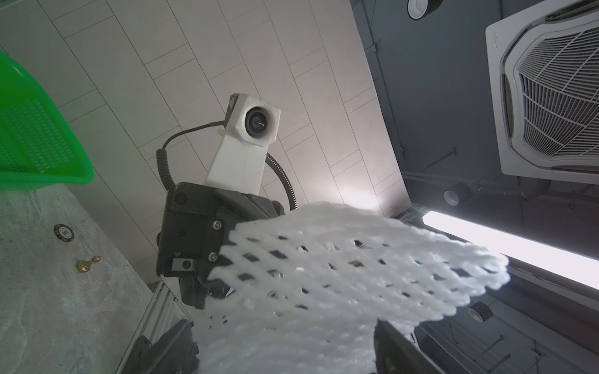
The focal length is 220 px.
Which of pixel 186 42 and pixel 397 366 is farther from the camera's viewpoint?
pixel 186 42

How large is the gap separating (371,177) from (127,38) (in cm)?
80.1

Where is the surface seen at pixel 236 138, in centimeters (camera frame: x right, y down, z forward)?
(-5.6, -3.9, 19.1)

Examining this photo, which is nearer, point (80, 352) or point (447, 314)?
point (447, 314)

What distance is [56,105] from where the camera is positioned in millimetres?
509

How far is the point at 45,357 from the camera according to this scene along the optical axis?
281mm

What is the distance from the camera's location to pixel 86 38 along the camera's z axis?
51.1 cm

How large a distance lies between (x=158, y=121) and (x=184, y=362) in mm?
653

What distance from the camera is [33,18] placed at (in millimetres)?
476

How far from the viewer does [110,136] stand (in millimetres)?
555

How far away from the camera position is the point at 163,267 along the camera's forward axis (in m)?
0.161

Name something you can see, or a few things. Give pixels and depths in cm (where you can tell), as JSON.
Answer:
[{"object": "foam net", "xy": [354, 267]}, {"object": "brass pawn", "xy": [87, 264], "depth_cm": 41.2}]

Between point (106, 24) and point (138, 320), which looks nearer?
point (138, 320)

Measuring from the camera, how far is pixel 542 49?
1.161m

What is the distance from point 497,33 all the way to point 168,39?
62.74 inches

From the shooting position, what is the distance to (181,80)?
1.926 ft

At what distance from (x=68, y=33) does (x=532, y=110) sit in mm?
1947

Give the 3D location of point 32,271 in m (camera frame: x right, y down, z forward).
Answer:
(-0.441, 0.130, 0.324)
